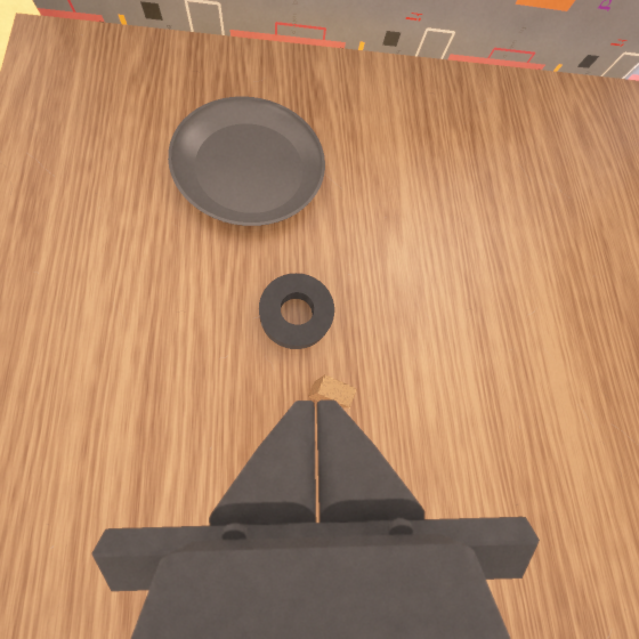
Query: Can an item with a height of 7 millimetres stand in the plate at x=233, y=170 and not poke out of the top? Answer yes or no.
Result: Yes.
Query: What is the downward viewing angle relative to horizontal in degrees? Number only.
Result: 73
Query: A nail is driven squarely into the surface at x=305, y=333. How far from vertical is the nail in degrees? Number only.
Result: 0
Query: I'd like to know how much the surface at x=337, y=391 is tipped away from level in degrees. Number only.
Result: 0
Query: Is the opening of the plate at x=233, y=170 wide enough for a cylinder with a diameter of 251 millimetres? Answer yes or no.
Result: No.
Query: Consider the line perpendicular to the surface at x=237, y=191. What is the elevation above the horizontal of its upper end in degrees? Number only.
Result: 90
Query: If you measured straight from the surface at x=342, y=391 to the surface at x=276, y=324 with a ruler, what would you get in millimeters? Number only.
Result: 95
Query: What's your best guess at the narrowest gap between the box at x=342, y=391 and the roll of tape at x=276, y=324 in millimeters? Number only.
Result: 33
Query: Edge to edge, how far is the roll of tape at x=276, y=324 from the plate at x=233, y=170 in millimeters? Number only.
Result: 58
